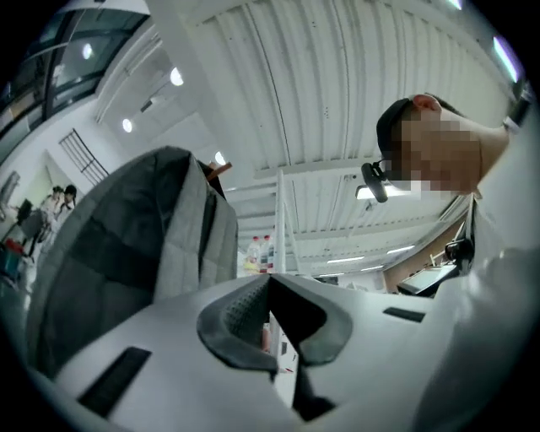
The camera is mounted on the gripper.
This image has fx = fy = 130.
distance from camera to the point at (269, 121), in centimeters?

Close to 119.5 cm.

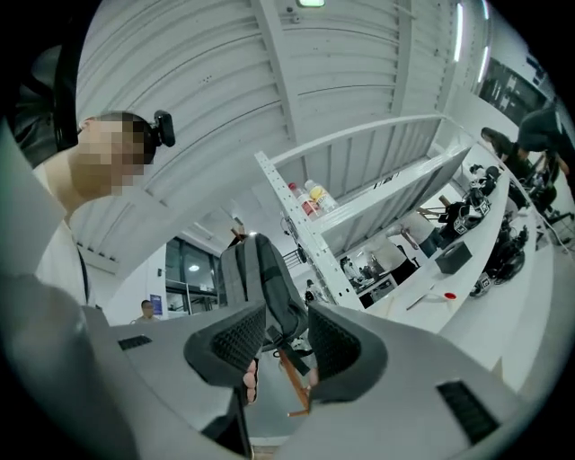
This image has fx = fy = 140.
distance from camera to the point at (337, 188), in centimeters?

Close to 99.5 cm.

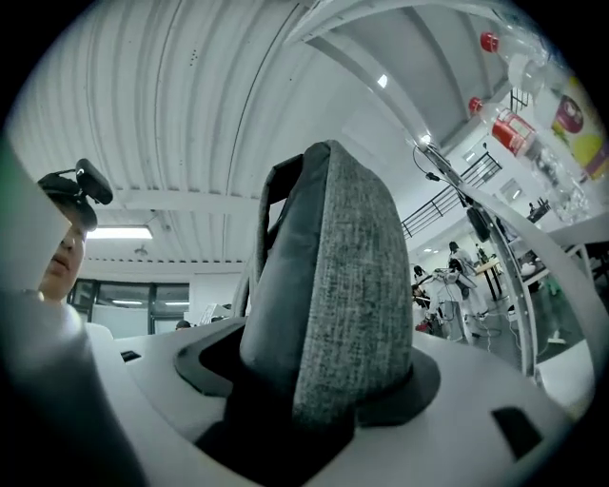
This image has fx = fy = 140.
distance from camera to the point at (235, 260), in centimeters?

Close to 295.2 cm.

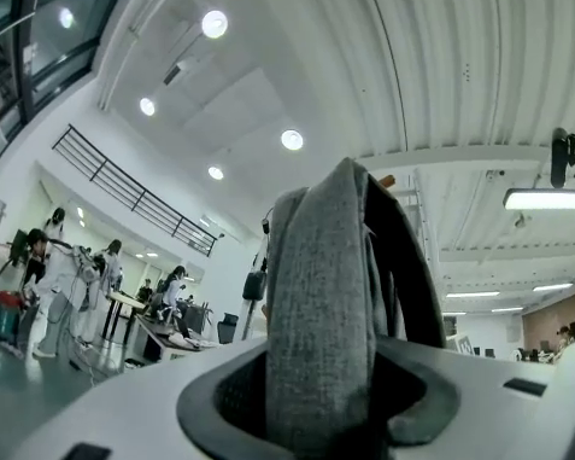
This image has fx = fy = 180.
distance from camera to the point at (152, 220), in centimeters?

Close to 473.6 cm.

